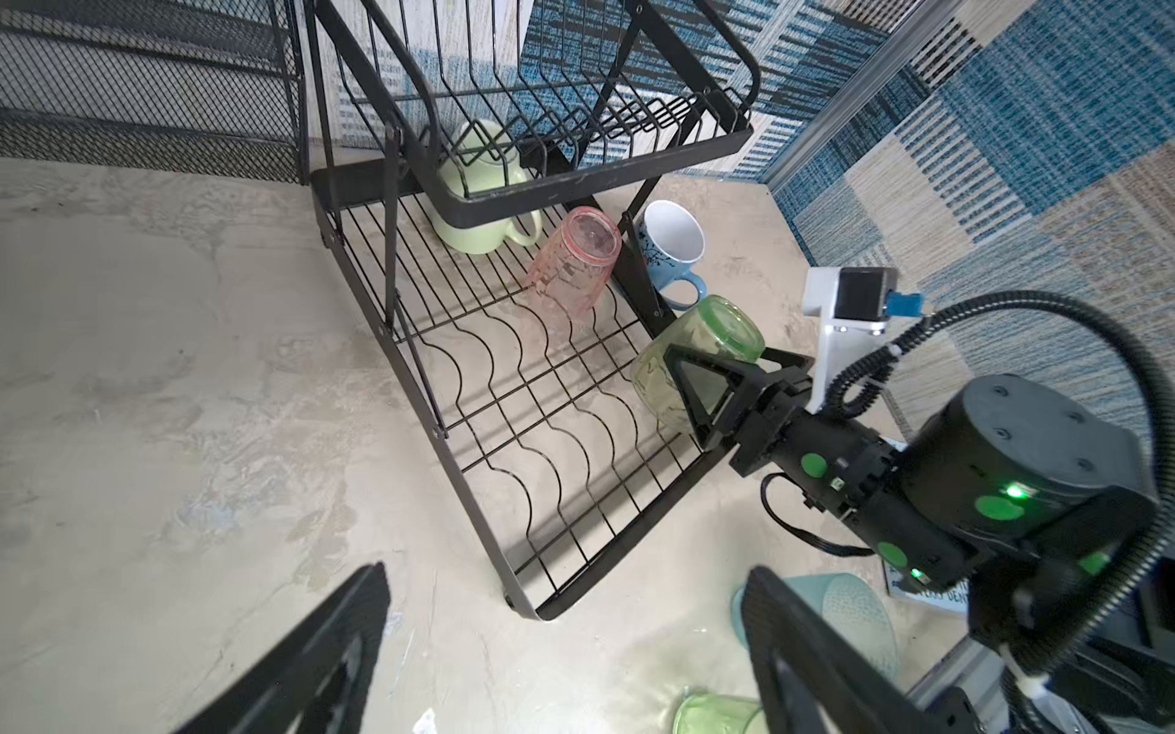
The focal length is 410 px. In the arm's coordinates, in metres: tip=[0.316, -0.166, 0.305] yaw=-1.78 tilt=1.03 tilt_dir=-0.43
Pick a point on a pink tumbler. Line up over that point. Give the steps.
Pink tumbler: pixel (569, 273)
Spot straight below the gripper: (441, 604)
Offset right in the picture ~ 0.073 m
Offset up in the picture ~ 0.267 m
Picture right, in the arm's axes = (cos(yaw), sin(yaw)) = (cos(-1.78), sin(-1.78)) = (-0.208, -0.978)
Picture up, in the arm's axes = (-sin(yaw), cos(yaw)) = (0.978, -0.208)
Move = offset right * picture right + offset up * picture up = 0.073 * (-0.208, -0.978) + 0.267 * (0.978, -0.208) = (0.246, -0.127) m
Goal = tip + move = (0.316, -0.166) + (0.246, -0.127) = (0.562, -0.293) m
Distance to move = sqrt(0.246**2 + (-0.127)**2) = 0.277 m
Lined up before the move (within 0.02 m)? 0.277 >= 0.02, so no
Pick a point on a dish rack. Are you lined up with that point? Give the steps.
Dish rack: pixel (565, 465)
Spot straight below the gripper: (441, 604)
Offset right in the picture ~ 0.102 m
Offset up in the picture ~ 0.114 m
Picture right, in the arm's axes = (cos(yaw), sin(yaw)) = (cos(-1.78), sin(-1.78)) = (-0.208, -0.978)
Picture up, in the arm's axes = (-sin(yaw), cos(yaw)) = (0.978, -0.208)
Move = offset right * picture right + offset up * picture up = 0.102 * (-0.208, -0.978) + 0.114 * (0.978, -0.208) = (0.090, -0.123) m
Goal = tip + move = (0.316, -0.166) + (0.090, -0.123) = (0.406, -0.289) m
Distance to move = sqrt(0.090**2 + (-0.123)**2) = 0.152 m
Lined up (within 0.02 m)? 0.152 >= 0.02, so no
